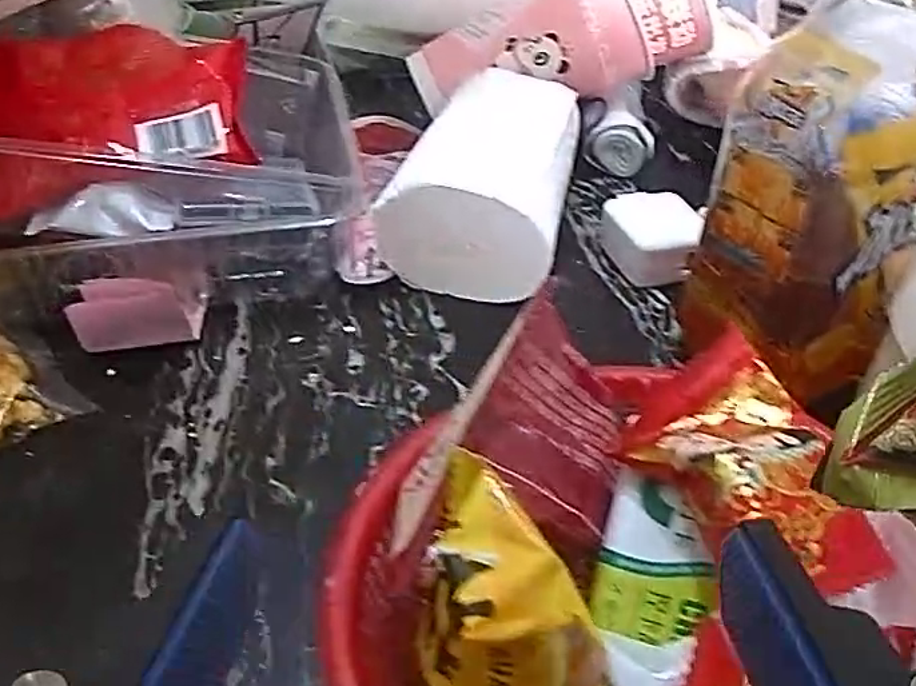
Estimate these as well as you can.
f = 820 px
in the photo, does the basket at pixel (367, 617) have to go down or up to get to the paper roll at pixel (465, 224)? Up.
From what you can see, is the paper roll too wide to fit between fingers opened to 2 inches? Yep.
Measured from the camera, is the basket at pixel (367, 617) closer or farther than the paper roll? Closer.
